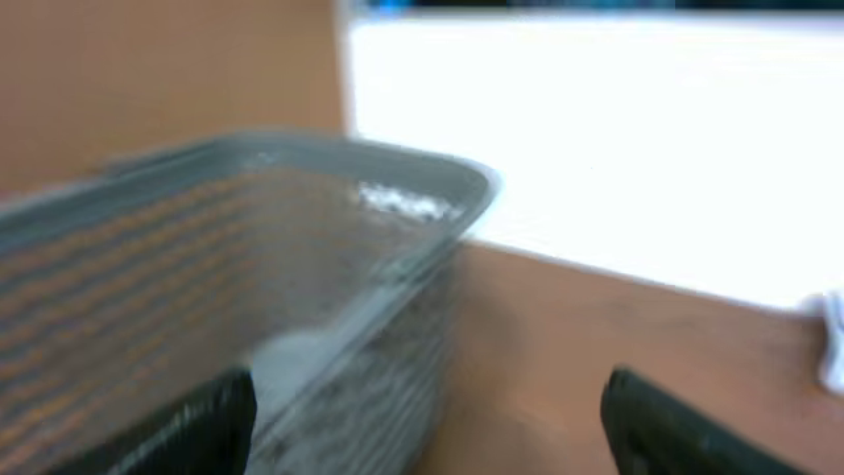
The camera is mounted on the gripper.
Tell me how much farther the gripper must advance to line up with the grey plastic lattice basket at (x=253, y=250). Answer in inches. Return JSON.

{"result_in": 13.3}

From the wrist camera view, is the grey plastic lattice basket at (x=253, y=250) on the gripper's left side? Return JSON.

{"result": true}

